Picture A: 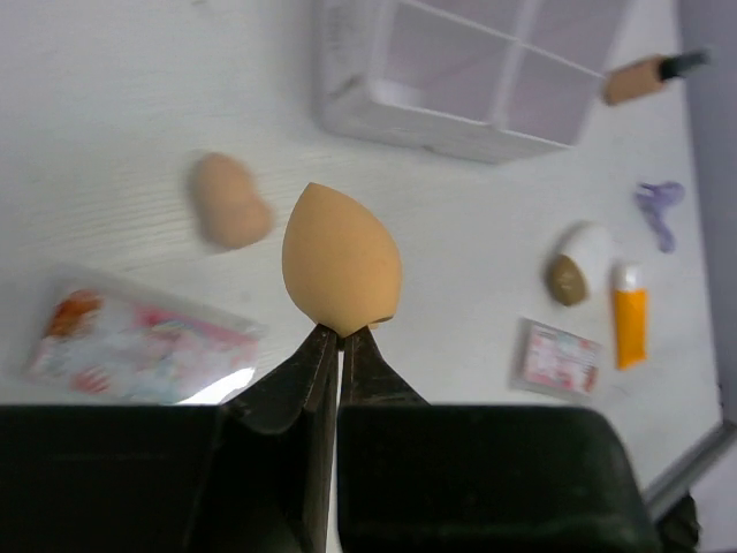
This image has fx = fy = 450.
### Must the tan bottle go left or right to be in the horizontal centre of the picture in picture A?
Left.

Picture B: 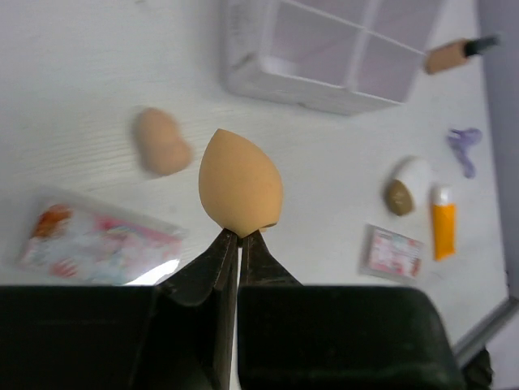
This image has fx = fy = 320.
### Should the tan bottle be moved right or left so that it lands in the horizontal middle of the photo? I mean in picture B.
Left.

